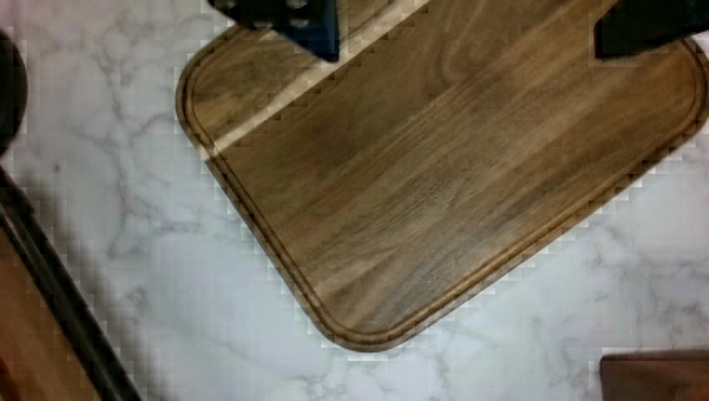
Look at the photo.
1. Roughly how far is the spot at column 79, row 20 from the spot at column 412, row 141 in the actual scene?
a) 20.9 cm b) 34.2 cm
b)
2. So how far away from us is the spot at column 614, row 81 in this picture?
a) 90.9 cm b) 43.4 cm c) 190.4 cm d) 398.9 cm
b)
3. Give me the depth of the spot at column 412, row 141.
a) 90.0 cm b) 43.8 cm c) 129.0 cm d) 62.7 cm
b)
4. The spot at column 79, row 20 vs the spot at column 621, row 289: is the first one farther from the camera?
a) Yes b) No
a)
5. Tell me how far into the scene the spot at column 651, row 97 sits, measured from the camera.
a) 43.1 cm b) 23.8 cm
a)
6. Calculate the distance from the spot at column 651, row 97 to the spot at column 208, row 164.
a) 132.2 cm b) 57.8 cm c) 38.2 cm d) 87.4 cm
c)
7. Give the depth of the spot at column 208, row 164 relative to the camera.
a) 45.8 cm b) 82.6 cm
a)
